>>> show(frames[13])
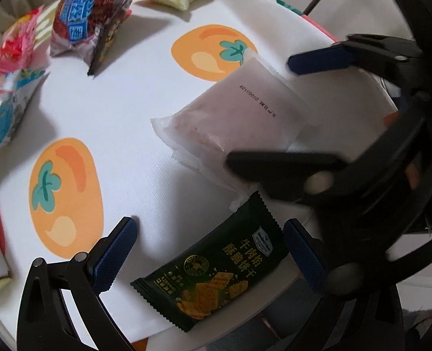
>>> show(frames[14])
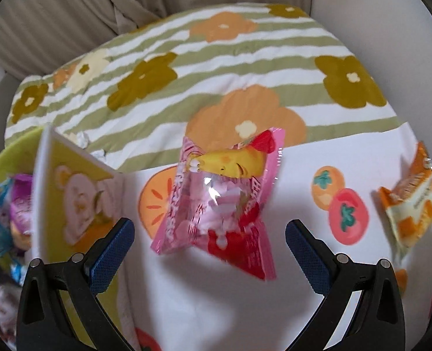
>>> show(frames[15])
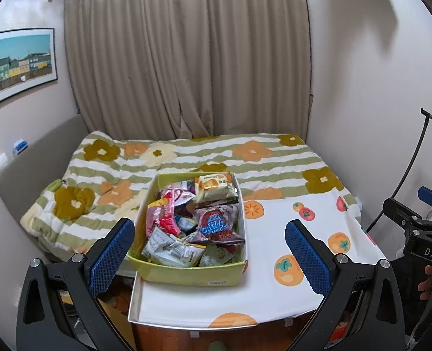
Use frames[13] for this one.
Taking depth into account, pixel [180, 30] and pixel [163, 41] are 2.4 cm apart.
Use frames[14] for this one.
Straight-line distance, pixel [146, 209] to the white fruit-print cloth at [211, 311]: 14.1 cm.
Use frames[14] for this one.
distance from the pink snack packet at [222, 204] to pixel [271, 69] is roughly 57.2 cm
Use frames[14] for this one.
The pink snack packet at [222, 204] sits 12.8 cm from the camera.
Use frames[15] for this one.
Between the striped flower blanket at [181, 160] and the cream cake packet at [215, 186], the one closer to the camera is the cream cake packet.
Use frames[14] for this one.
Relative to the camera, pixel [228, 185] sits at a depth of 12.5 cm.
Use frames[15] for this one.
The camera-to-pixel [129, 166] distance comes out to 126.5 cm.
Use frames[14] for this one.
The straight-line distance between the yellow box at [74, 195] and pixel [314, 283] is 18.8 cm.
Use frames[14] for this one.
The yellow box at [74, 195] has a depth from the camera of 12.3 cm.
